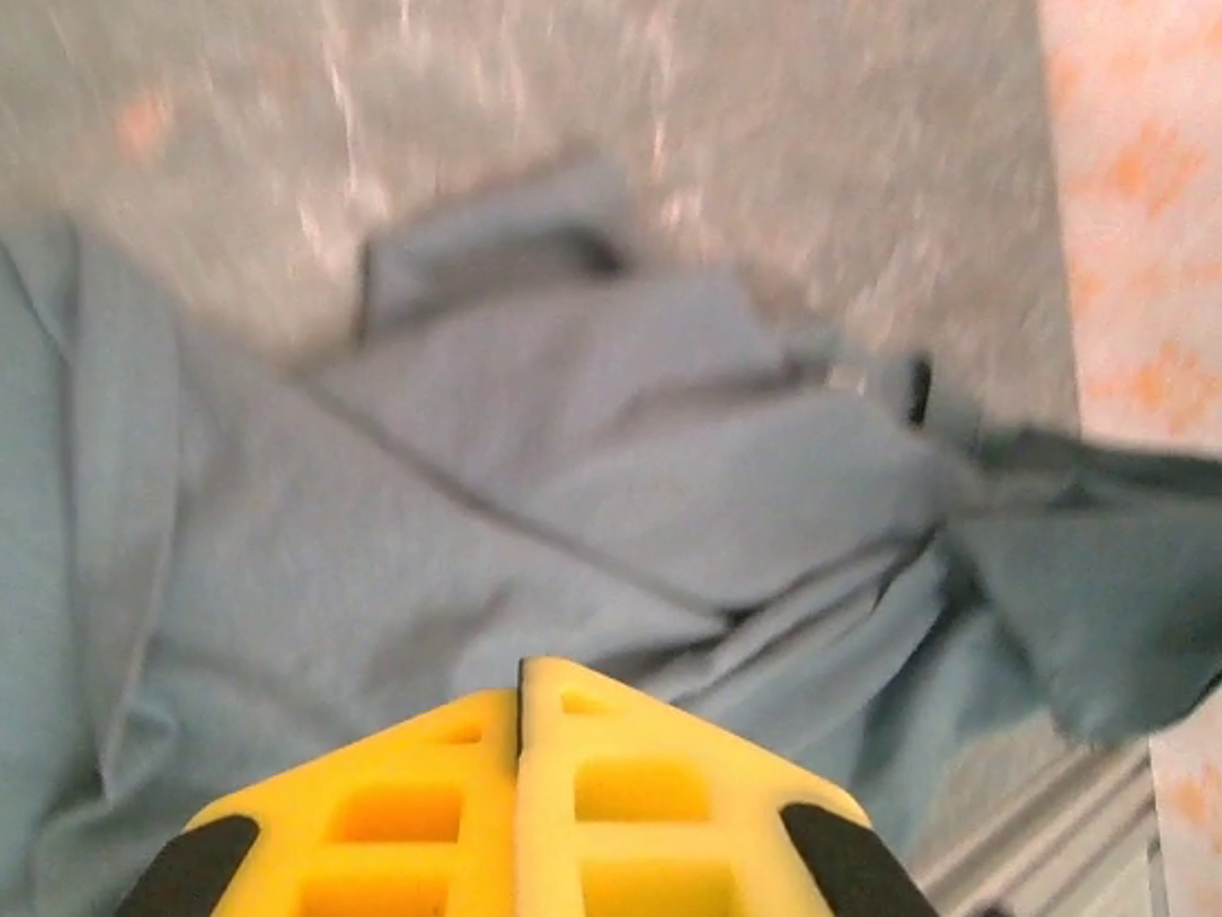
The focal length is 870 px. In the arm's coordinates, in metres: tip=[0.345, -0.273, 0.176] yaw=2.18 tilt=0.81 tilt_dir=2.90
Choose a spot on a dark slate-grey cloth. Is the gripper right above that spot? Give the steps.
Dark slate-grey cloth: at (138, 568)
Where the gripper would land: (132, 547)
Error right in the picture ≈ 0.001 m
Error up in the picture ≈ -0.006 m
Picture right, in the arm's axes = (cos(yaw), sin(yaw)) = (cos(2.18), sin(2.18)) = (-0.572, 0.820)
Picture up, in the arm's axes = (-sin(yaw), cos(yaw)) = (-0.820, -0.572)
Move = error right · picture right + error up · picture up = 0.001 · (-0.572, 0.820) + (-0.006) · (-0.820, -0.572) = (0.004, 0.004) m
Target = tip + move = (0.345, -0.273) + (0.004, 0.004) = (0.349, -0.269) m
Length of the move = √(0.004² + 0.004²) = 0.006 m
Lined up (within 0.02 m)? 0.006 < 0.02, so yes
